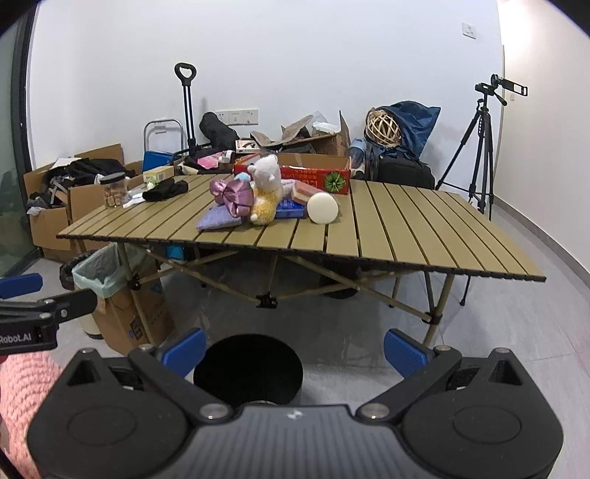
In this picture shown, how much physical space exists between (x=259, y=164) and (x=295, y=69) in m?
1.112

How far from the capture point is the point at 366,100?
4.007ft

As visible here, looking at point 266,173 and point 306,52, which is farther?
point 306,52

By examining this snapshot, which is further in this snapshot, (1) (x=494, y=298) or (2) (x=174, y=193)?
(1) (x=494, y=298)

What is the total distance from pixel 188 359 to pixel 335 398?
2.396 feet

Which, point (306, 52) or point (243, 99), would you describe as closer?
point (306, 52)

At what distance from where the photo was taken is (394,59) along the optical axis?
3.514 feet

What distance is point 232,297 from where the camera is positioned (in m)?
1.125

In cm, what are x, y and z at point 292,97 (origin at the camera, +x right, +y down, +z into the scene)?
(-1.9, -89.9, 126.5)

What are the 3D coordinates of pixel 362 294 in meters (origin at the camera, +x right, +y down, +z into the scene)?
(0.283, 0.126, 1.153)

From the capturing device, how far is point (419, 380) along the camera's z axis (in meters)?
0.067

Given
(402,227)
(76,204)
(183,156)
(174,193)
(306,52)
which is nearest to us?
(402,227)

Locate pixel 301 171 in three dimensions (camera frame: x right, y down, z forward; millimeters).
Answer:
(14, -254, 713)

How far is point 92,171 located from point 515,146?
3.494 metres

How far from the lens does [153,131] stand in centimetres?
141.6

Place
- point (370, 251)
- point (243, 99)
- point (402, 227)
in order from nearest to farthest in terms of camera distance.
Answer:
point (370, 251)
point (402, 227)
point (243, 99)

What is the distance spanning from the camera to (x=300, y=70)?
1.182 m

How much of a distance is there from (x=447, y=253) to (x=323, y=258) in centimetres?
24.0

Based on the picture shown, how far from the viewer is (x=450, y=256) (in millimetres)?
448

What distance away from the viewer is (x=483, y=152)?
3.943 ft

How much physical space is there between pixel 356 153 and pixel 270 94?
0.668 metres

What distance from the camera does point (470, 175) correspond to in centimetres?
132.1

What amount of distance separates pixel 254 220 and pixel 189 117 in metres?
1.030
